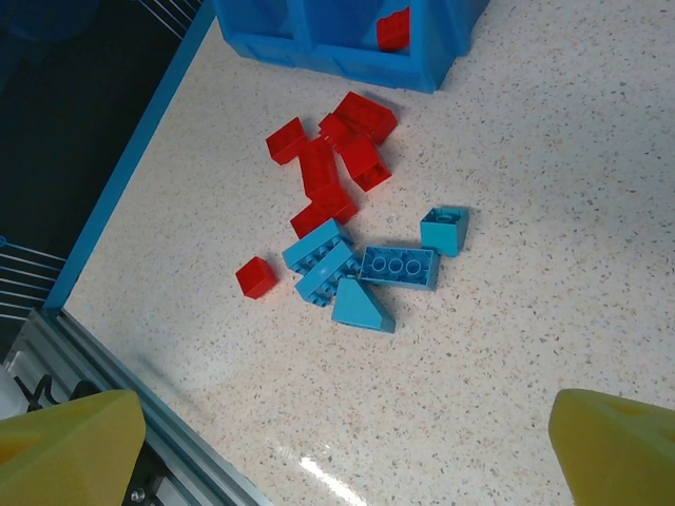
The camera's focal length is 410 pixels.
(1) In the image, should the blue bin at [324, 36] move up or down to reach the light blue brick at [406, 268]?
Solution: Down.
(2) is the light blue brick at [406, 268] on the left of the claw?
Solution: Nope.
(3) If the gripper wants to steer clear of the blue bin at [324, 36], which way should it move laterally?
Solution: Right.
